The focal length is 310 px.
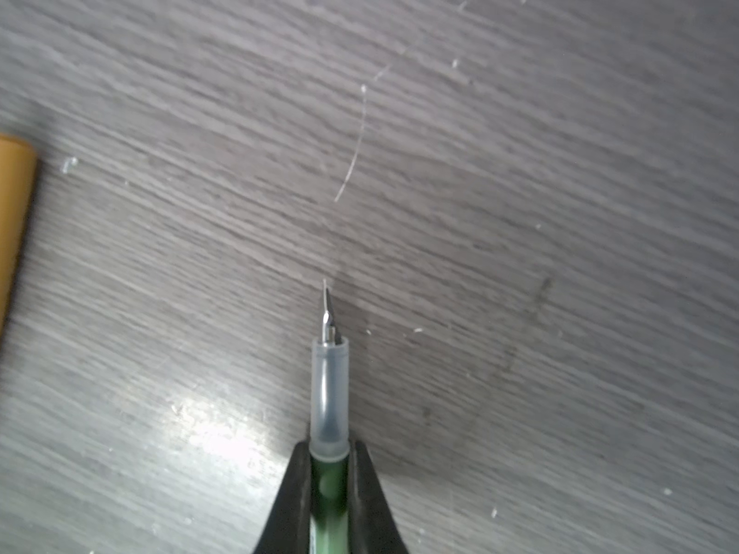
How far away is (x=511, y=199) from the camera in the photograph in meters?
0.090

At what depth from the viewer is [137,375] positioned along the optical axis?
3.52 inches

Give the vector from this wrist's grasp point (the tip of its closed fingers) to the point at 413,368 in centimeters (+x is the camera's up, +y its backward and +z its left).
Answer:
(2.6, -0.2, -2.6)

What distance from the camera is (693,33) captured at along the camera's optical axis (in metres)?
0.089

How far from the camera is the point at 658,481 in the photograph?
103 millimetres

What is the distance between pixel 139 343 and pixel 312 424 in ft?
0.193

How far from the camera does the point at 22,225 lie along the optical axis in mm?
78

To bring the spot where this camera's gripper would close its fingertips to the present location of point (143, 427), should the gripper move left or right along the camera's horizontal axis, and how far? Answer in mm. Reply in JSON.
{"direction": "left", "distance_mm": 60}

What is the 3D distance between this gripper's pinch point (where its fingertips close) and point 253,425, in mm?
24

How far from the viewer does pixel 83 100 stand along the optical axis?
7.9 cm

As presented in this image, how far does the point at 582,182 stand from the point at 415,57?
5.4 cm

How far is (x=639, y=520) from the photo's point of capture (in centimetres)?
10.4

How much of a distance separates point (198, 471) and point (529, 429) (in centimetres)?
10.4

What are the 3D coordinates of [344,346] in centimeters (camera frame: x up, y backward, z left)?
(-1.8, -8.5, 0.8)

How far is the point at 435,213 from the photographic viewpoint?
3.52 inches

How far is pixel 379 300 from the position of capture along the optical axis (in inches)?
3.59

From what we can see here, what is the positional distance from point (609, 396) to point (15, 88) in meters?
0.191

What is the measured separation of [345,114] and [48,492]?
15.3 centimetres

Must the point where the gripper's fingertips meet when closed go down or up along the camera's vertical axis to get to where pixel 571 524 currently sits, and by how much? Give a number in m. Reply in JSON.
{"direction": "down", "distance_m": 0.020}

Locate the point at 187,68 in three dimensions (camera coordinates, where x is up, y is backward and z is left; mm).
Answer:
(54, -80, 50)

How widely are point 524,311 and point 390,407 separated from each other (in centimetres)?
4.7

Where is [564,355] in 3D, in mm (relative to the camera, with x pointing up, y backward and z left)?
(-21, -96, -55)
